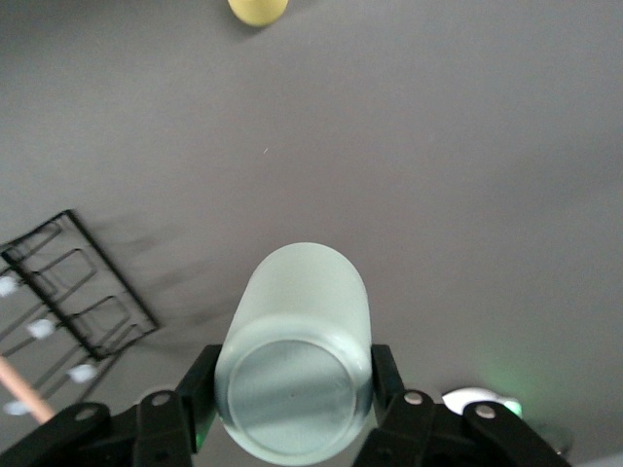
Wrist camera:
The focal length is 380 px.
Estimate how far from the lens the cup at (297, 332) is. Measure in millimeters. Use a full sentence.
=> The camera sees the cup at (297, 332) at a depth of 126 millimeters.
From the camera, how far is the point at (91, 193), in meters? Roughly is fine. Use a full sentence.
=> Relative to the camera, the point at (91, 193) sits at a depth of 0.54 meters.
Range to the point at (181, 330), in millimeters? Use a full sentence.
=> The point at (181, 330) lies at roughly 615 millimeters from the camera.
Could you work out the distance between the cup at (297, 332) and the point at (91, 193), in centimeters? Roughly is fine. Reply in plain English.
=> Straight-line distance, the cup at (297, 332) to the point at (91, 193): 53 centimeters.
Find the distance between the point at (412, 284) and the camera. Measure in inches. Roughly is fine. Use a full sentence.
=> The camera is separated from the point at (412, 284) by 23 inches.
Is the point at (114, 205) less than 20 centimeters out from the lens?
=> No.
